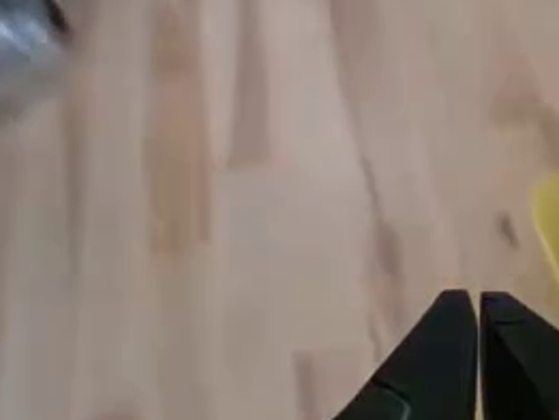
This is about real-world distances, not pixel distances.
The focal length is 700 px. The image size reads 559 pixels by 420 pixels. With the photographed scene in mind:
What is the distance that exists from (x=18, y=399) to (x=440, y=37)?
1.103ft

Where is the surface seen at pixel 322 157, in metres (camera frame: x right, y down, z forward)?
(0.028, -0.033, 0.438)

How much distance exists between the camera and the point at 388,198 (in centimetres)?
40.8

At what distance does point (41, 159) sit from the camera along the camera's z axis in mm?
517

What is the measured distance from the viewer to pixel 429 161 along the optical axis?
0.41 meters

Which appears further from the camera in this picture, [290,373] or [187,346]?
[187,346]

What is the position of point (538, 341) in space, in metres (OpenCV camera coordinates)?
(0.032, 0.016, 0.082)

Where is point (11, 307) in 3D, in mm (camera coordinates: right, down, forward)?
(-159, 60, 464)

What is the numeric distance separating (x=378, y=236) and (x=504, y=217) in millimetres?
73

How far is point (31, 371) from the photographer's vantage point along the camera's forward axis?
436mm

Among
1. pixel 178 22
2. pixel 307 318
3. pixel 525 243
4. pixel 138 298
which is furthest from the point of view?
pixel 178 22

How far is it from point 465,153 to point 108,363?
239 millimetres

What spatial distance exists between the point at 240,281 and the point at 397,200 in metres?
0.10

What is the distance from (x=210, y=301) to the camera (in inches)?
16.41

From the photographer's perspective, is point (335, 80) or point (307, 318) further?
point (335, 80)

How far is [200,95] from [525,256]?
0.824 ft

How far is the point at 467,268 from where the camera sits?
0.37m

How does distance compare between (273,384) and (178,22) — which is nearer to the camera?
(273,384)

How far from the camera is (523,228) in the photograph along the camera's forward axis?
36.9cm

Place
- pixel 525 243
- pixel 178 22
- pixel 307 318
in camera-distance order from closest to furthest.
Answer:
pixel 525 243 → pixel 307 318 → pixel 178 22

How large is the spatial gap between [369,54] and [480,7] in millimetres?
82

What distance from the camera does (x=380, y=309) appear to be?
377 mm

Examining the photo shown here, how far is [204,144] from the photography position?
0.47 m
